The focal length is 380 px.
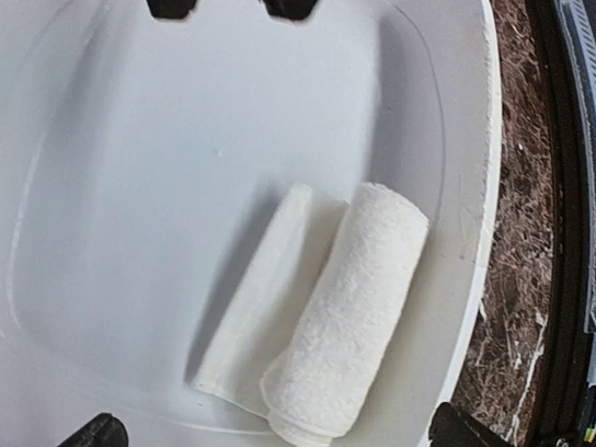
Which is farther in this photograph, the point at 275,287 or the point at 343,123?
the point at 343,123

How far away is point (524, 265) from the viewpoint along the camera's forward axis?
26.6cm

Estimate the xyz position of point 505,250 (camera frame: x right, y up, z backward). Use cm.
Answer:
(16.3, -2.0, -26.4)

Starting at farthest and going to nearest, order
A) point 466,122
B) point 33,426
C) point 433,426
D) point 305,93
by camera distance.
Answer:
point 305,93
point 466,122
point 33,426
point 433,426

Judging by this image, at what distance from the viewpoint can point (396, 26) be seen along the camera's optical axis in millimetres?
257

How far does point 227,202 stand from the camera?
0.224 m

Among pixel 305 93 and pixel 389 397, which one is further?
pixel 305 93

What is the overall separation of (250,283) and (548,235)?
10.04 inches

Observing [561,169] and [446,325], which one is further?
[561,169]

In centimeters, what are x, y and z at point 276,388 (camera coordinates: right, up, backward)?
(-1.0, -8.0, -17.2)

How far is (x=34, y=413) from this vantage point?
0.148 meters

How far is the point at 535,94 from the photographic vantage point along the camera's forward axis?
29.2 centimetres

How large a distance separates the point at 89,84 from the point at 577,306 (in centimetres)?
43.8

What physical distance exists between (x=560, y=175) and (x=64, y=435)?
41.8cm

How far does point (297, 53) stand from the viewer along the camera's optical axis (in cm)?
24.5

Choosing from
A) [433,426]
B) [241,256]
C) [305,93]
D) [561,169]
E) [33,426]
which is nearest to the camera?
[433,426]

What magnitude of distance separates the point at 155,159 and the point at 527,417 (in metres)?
0.358

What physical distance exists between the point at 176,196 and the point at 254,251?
2.27 inches

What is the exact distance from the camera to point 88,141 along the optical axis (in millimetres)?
210

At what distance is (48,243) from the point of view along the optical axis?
198 millimetres

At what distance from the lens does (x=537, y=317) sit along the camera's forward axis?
26.5 centimetres

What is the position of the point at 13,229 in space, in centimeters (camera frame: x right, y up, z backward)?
(-18.2, -0.2, -19.3)

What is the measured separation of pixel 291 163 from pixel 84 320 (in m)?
0.162
